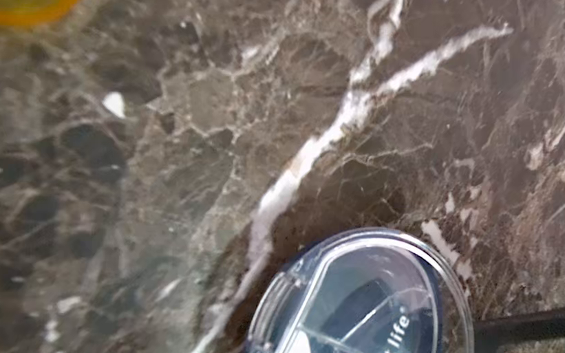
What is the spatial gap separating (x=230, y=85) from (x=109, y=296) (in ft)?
0.19

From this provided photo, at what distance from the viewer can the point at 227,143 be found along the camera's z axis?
0.14m

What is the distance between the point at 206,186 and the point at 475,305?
0.13 metres

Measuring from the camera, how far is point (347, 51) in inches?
6.05

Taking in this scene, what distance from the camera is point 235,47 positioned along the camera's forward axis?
0.14 meters

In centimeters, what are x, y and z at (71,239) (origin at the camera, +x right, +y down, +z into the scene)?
(-4.6, 1.5, 11.7)

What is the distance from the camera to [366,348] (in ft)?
0.47

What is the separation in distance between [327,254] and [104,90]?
0.07 meters

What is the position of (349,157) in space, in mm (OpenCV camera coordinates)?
(22, -6, 155)

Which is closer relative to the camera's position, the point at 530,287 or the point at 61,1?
the point at 61,1

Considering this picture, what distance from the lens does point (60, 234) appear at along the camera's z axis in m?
0.12

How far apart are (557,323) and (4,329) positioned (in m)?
0.17

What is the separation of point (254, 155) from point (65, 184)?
0.04 meters

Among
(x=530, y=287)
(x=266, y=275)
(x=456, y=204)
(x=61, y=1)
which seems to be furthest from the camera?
(x=530, y=287)

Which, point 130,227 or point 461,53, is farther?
point 461,53

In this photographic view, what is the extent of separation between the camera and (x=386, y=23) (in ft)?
0.53

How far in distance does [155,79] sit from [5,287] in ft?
0.18

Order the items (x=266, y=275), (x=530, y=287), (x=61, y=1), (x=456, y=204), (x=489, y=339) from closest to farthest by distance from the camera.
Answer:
1. (x=61, y=1)
2. (x=266, y=275)
3. (x=489, y=339)
4. (x=456, y=204)
5. (x=530, y=287)

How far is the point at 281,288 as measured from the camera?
13.2 cm

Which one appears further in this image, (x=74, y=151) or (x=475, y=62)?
(x=475, y=62)

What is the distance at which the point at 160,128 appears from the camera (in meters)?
0.13

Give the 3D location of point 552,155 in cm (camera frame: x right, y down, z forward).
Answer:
(13.7, -1.2, 21.7)

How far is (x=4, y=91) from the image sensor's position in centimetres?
11.3
